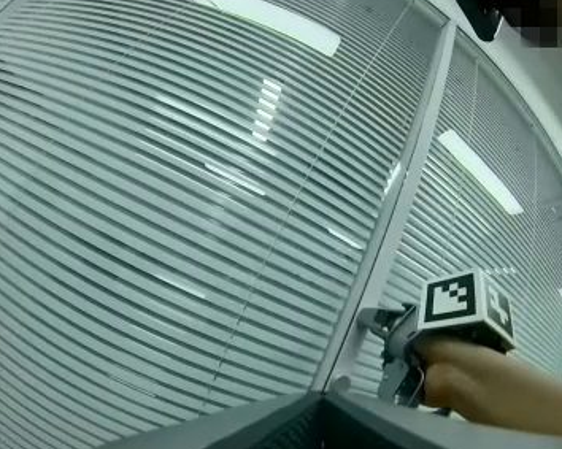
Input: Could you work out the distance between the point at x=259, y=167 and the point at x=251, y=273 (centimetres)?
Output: Approximately 17 cm.
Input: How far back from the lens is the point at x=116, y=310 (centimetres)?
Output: Approximately 30 cm.
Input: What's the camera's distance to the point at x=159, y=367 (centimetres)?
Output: Approximately 29 cm.
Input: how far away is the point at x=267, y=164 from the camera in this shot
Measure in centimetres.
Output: Approximately 41 cm.
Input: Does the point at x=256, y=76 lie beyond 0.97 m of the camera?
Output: Nope.
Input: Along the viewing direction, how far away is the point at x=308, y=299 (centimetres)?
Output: Approximately 36 cm.
